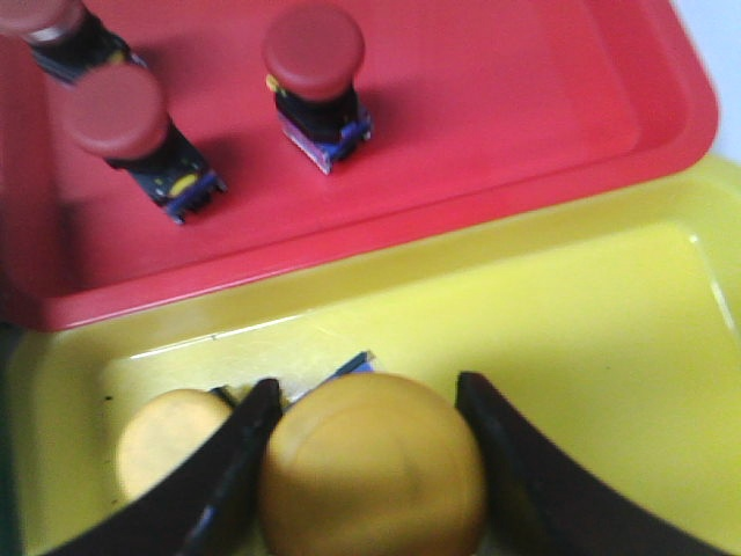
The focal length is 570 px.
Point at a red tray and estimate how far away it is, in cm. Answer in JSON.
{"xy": [513, 107], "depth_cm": 28.7}
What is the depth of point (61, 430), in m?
0.232
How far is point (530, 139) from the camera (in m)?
0.282
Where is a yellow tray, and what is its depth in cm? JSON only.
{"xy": [595, 307], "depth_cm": 26.0}
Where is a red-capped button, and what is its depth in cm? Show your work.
Location: (315, 45)
Edges: (270, 27), (355, 70)
Size in pixels = √((355 − 270)² + (70 − 27)²) = 95 px
True size ≈ 3.7 cm
Distance from the camera = focal length × true size ÷ size in pixels = 570 × 3.7 ÷ 95 = 22.2 cm
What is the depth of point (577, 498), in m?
0.072
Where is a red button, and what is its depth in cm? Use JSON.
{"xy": [24, 20], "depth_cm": 22.3}
